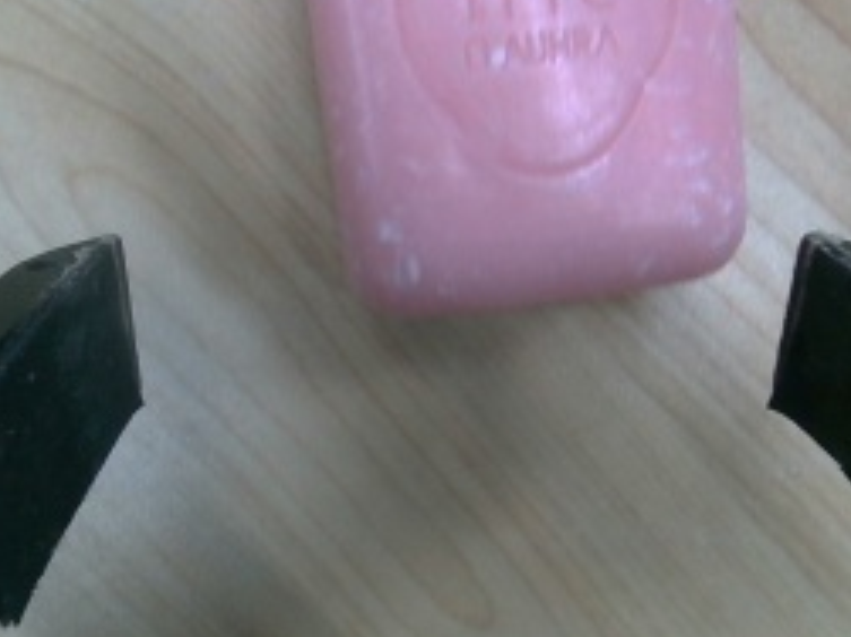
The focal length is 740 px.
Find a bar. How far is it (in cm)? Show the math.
Position in the image: (527, 59)
Edges: (321, 80), (734, 53)
Apparent span = sqrt((734 - 321)^2 + (80 - 53)^2) = 414 px
True span ≈ 4.8 cm
Depth = focal length * true span / apparent span = 740 * 4.8 / 414 = 8.6 cm
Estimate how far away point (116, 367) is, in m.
0.084
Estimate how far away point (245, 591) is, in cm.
11.8
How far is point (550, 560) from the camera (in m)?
0.119
